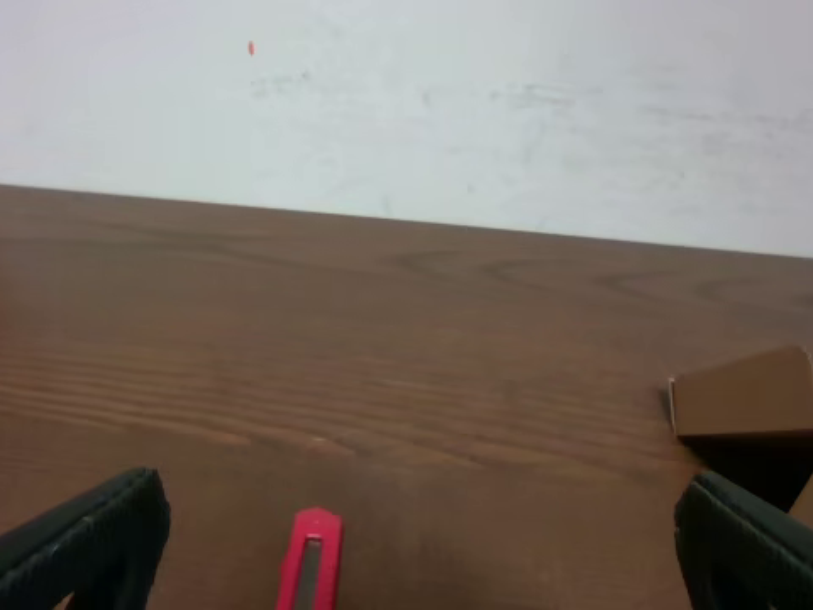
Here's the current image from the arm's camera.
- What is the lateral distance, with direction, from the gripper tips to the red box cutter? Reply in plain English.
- It comes to 2.0 inches to the left.
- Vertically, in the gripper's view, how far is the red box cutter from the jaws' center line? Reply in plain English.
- You need 5.9 inches down.
